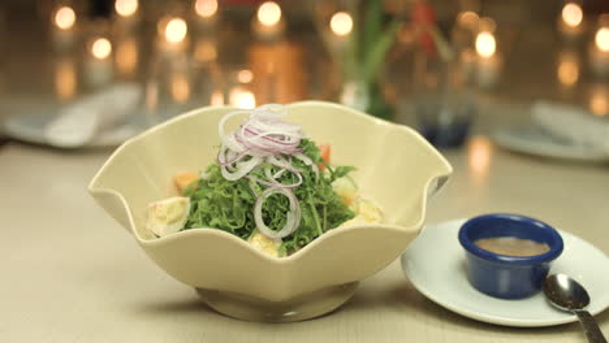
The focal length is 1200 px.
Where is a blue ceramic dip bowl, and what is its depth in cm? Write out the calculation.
Location: (505, 265)
Edge pixels: (461, 244), (554, 259)
Span in the image = sqrt((554 - 461)^2 + (259 - 244)^2) = 94 px
Actual span: about 6.7 cm
Distance from the camera = focal length * actual span / span in the image = 1200 * 6.7 / 94 = 85.5 cm
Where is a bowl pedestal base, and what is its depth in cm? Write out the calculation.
Location: (279, 308)
Edge pixels: (207, 304), (351, 295)
Span in the image = sqrt((351 - 207)^2 + (304 - 295)^2) = 144 px
Actual span: about 10.1 cm
Distance from the camera = focal length * actual span / span in the image = 1200 * 10.1 / 144 = 84.2 cm
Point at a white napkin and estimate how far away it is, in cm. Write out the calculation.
Location: (93, 116)
Edge pixels: (47, 140), (141, 88)
Span in the image = sqrt((141 - 47)^2 + (140 - 88)^2) = 107 px
Actual span: about 11.4 cm
Distance from the camera = focal length * actual span / span in the image = 1200 * 11.4 / 107 = 127.9 cm
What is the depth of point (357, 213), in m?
0.863
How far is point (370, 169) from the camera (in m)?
0.938
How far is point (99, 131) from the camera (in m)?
1.286
